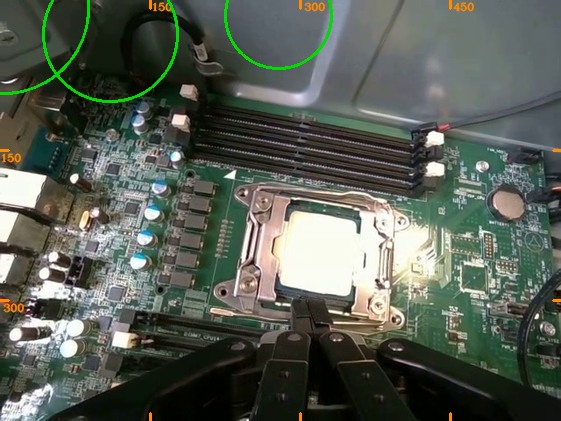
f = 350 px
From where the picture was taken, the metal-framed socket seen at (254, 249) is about 0.184 m away.
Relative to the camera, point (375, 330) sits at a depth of 0.181 m.
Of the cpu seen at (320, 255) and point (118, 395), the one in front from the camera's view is point (118, 395).
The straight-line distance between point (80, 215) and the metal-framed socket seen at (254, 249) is 0.096 m.
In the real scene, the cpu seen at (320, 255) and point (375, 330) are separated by 0.049 m, point to point.
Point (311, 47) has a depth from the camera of 0.177 m.
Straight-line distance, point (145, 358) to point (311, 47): 0.175 m.
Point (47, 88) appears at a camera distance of 0.185 m.
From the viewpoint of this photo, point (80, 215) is 0.186 m away.
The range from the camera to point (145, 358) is 0.163 m.
